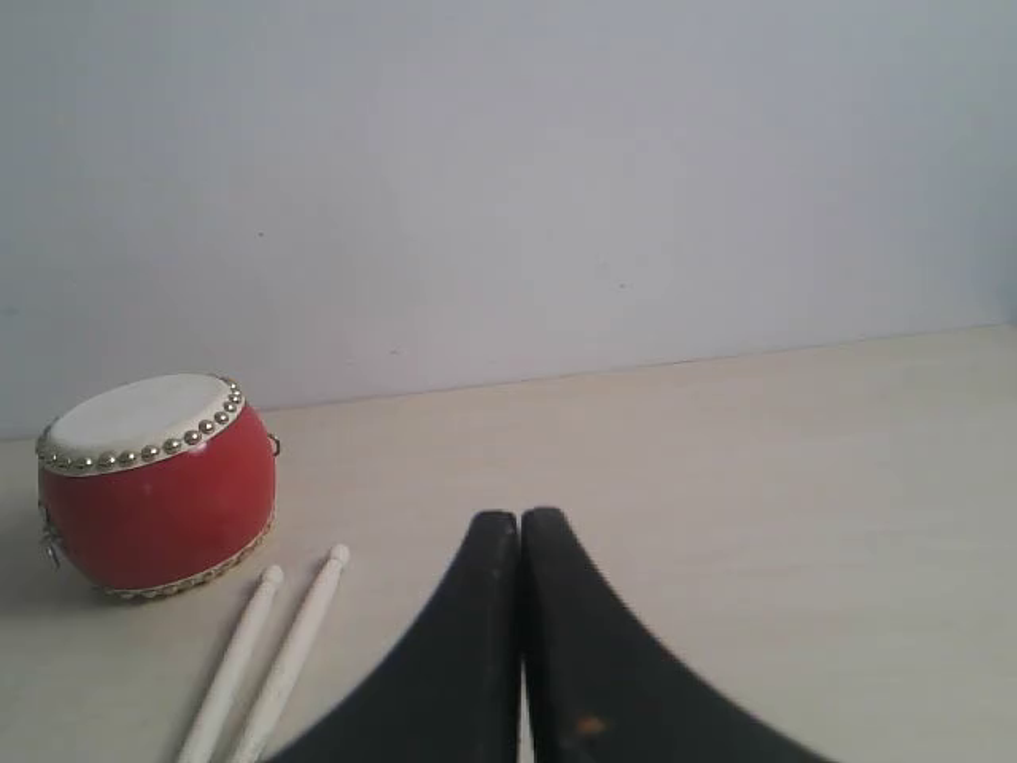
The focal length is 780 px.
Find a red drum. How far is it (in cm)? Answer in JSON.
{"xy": [156, 472], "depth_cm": 45.7}
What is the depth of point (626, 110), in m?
0.613
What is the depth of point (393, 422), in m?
0.667
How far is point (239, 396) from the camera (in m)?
0.513
